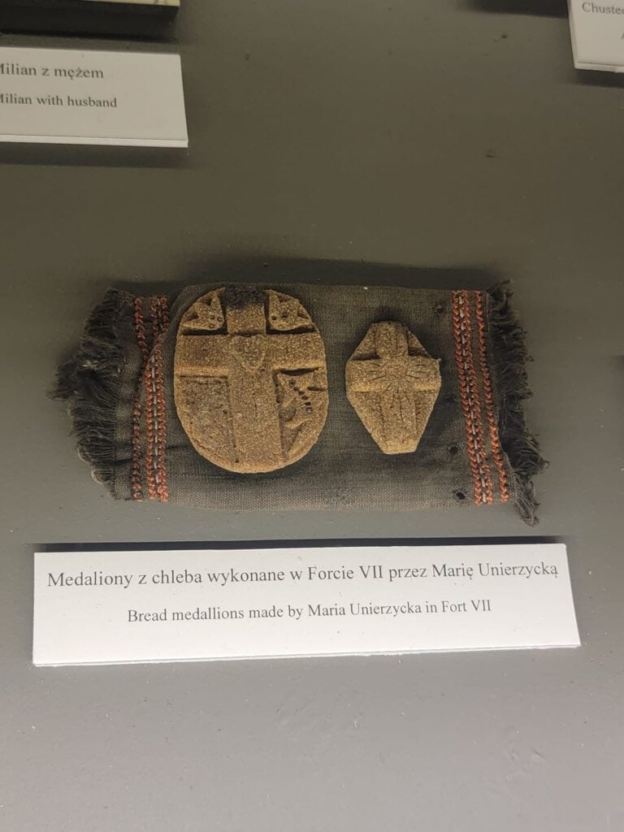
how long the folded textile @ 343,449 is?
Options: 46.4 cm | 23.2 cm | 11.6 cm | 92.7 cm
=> 11.6 cm
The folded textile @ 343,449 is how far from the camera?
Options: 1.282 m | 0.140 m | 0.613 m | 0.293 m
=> 0.293 m
